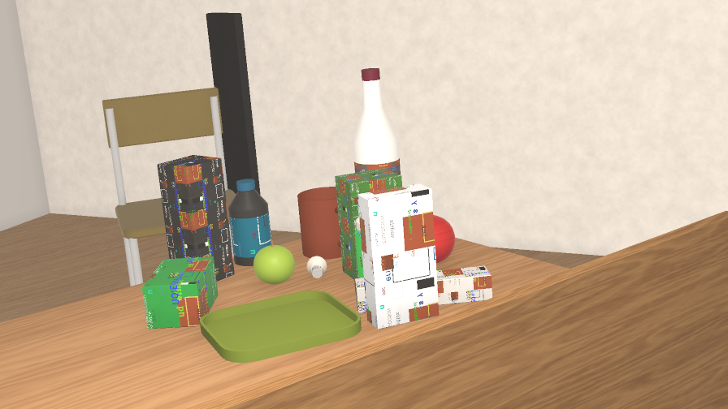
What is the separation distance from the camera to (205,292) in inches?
54.98

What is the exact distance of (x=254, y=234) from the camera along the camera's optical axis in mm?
1593

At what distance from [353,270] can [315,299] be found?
0.327 ft

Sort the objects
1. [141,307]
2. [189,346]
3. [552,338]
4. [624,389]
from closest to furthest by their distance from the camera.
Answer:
[552,338]
[624,389]
[189,346]
[141,307]

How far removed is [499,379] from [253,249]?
680 millimetres

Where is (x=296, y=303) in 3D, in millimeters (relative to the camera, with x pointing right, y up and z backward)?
(-97, -143, -1412)

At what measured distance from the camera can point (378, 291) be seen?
1.29m

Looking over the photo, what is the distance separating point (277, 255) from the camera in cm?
148.2

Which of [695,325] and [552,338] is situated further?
[695,325]

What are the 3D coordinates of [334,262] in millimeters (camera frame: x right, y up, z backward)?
(-49, -95, -1592)

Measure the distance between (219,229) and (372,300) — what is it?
13.61 inches

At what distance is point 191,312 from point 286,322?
0.14 m

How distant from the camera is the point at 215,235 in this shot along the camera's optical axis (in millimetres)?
1528

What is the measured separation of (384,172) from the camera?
1.50 m

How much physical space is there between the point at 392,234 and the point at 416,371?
364 mm

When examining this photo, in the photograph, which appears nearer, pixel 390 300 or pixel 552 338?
pixel 552 338

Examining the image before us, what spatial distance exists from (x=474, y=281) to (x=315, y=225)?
1.116 ft

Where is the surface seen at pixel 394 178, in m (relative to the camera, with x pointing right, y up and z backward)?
(0.046, 0.039, -1.471)

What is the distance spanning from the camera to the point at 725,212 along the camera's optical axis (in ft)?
4.09

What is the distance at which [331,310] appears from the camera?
4.503 feet

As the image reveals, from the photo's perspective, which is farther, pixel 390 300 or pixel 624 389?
pixel 390 300

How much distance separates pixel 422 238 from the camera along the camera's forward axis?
1296 millimetres

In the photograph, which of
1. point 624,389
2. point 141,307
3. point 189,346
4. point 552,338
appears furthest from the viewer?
point 141,307
